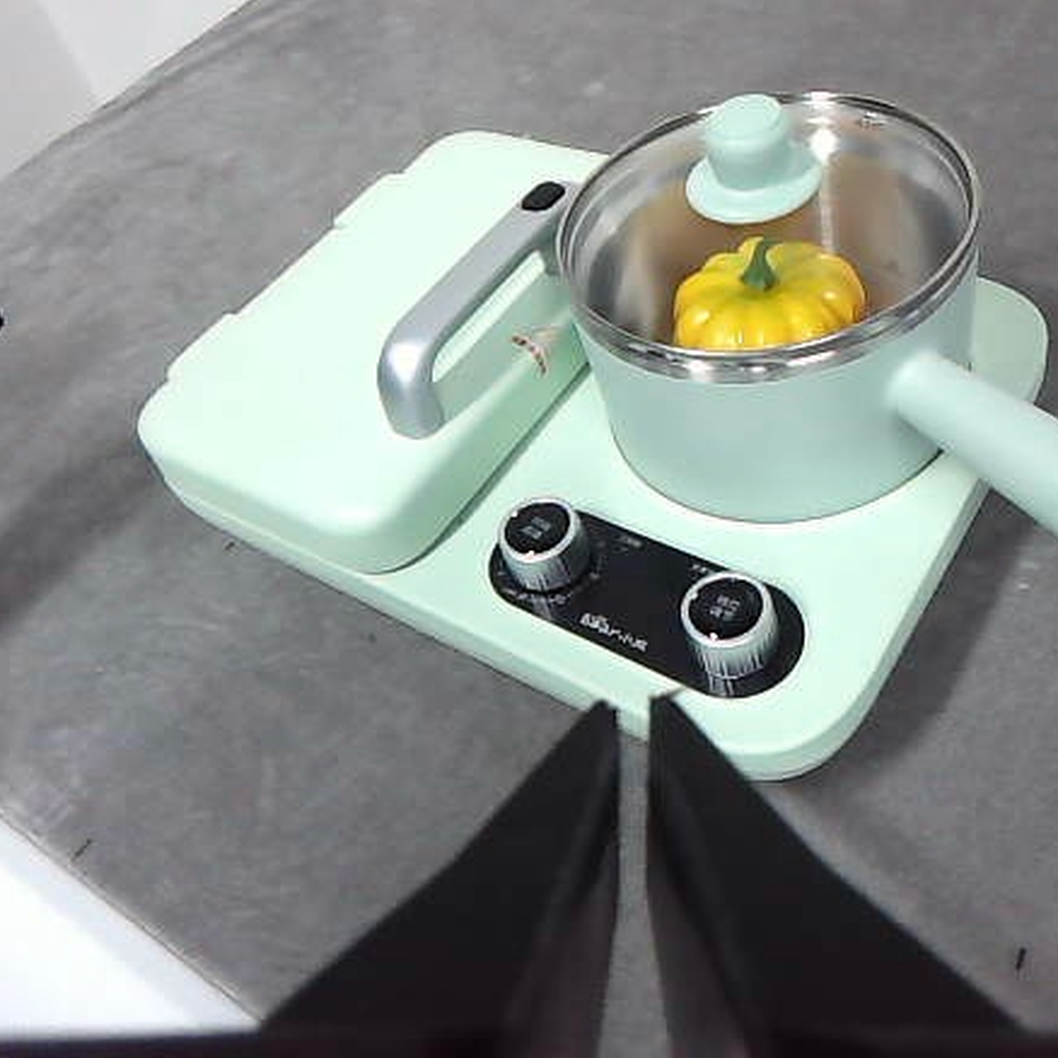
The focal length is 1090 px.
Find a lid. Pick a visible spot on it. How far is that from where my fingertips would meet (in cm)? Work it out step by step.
Where the fingertips would meet: pixel (636, 737), depth ≈ 12.3 cm
Lid: pixel (766, 199), depth ≈ 39.1 cm
Forward = object depth - fingertip depth = 39.1 - 12.3 = 26.8 cm
Right of the fingertips ≈ 4.9 cm
Down from the fingertips ≈ -12.9 cm
Total distance = sqrt(forward^2 + right^2 + down^2) = sqrt(26.8^2 + 4.9^2 + (-12.9)^2) = 30.1 cm
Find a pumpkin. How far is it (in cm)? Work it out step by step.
Location: (771, 298)
Opposite edges: (675, 300), (862, 284)
Apparent size = sqrt((862 - 675)^2 + (300 - 284)^2) = 188 px
Actual size ≈ 7.7 cm
Distance from the camera = focal length * actual size / apparent size = 1090 * 7.7 / 188 = 44.6 cm
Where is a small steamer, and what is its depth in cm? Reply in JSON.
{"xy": [791, 416], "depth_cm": 38.0}
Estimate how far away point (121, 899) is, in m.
0.442
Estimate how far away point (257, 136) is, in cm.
83.7
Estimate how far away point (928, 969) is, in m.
0.072
